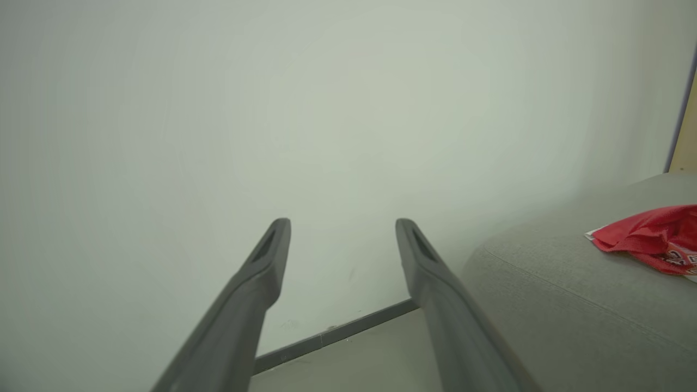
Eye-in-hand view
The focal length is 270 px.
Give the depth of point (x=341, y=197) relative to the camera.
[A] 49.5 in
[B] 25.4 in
B
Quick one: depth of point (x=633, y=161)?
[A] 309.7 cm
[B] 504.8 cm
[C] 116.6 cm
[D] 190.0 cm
C
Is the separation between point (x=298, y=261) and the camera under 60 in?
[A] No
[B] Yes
B
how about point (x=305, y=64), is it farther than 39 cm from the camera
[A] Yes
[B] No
A
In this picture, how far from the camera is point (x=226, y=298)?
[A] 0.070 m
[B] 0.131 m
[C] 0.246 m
A
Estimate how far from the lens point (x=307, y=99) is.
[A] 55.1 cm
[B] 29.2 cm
A
